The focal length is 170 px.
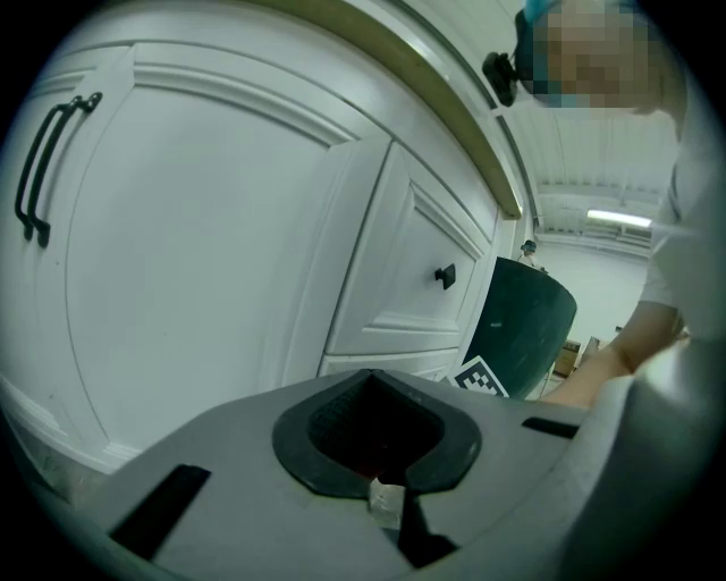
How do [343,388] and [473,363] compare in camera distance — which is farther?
[473,363]

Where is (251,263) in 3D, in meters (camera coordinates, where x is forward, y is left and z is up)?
(0.106, 0.079, 0.017)

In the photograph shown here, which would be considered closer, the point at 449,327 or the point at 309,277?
the point at 309,277

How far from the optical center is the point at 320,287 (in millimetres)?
133

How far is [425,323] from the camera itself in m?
0.228

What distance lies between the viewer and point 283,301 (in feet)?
0.397

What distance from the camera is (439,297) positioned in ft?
0.789

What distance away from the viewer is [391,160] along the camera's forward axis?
0.140 metres

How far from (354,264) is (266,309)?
0.079 m

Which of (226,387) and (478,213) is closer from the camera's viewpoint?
(226,387)

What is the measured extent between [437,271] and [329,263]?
15.4cm

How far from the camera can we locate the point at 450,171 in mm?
191

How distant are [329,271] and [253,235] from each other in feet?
0.204

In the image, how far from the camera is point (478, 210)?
0.247 m

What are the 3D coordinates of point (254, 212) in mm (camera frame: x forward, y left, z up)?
(100, 76, 52)

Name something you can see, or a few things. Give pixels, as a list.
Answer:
- sink cabinet [192,250]

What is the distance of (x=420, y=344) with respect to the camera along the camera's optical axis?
0.751ft

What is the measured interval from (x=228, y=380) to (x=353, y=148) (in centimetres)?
21.9
